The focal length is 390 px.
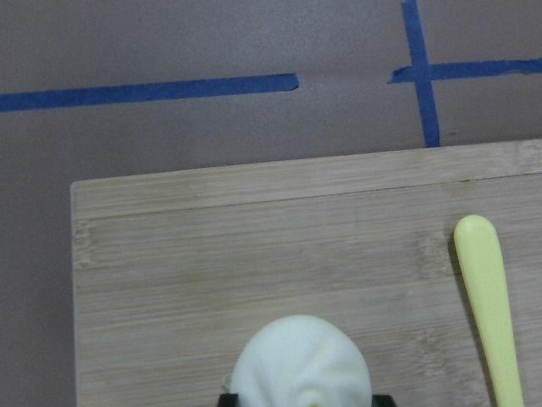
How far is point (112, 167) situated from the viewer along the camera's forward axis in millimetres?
199

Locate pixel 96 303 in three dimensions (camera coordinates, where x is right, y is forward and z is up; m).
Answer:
(-0.078, 0.175, -0.045)

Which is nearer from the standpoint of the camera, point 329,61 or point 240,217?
point 240,217

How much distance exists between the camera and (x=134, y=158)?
0.659 feet

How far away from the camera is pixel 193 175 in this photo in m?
0.19

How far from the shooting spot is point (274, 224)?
0.615 ft

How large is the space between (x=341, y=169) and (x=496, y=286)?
0.09 m

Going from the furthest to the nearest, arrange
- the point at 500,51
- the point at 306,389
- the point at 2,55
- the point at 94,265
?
1. the point at 500,51
2. the point at 2,55
3. the point at 94,265
4. the point at 306,389

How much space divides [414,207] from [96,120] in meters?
0.17

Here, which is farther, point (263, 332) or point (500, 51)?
point (500, 51)

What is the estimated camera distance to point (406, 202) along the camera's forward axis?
0.19m

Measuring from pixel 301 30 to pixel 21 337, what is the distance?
21.1 centimetres

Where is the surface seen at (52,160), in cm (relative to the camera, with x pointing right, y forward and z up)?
(-11.1, 19.8, 2.1)

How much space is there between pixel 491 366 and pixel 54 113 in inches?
9.69

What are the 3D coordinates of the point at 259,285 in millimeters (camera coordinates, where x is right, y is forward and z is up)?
(-6, 182, -39)

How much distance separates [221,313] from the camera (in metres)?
0.18

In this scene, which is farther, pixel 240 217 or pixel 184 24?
pixel 184 24

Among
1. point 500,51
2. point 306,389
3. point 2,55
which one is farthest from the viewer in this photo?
point 500,51

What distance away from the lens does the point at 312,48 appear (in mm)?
219

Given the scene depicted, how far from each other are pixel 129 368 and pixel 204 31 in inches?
6.87

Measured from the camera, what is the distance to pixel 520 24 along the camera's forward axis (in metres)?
0.23

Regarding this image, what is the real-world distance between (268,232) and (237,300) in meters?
0.03

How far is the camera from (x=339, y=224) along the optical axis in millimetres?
189
